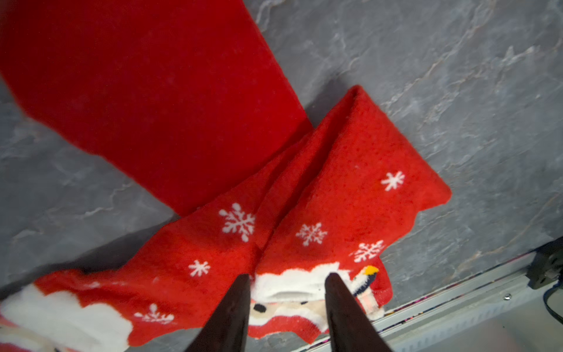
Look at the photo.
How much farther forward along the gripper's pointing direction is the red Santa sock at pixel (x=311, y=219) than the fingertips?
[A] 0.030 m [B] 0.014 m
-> [B] 0.014 m
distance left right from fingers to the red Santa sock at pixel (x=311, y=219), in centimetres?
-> 1.4 cm to the right
